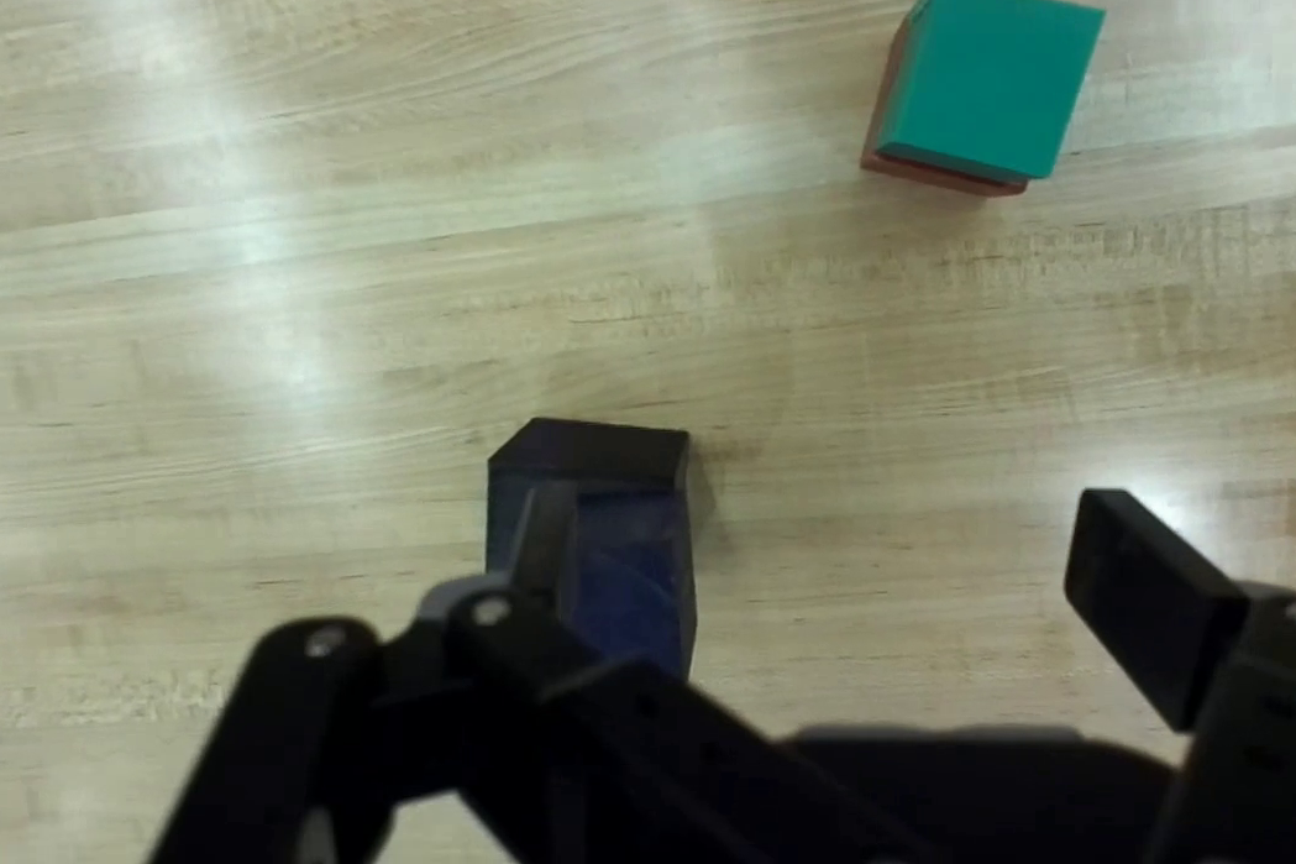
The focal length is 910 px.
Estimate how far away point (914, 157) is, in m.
0.282
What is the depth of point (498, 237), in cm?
37.1
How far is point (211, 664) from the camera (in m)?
0.436
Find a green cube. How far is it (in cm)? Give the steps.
Location: (986, 87)
Opposite edges: (902, 60), (1075, 102)
Apparent span = sqrt((1075 - 902)^2 + (102 - 60)^2) = 178 px
Real span ≈ 4.8 cm
Distance from the camera = focal length * real span / apparent span = 910 * 4.8 / 178 = 24.5 cm
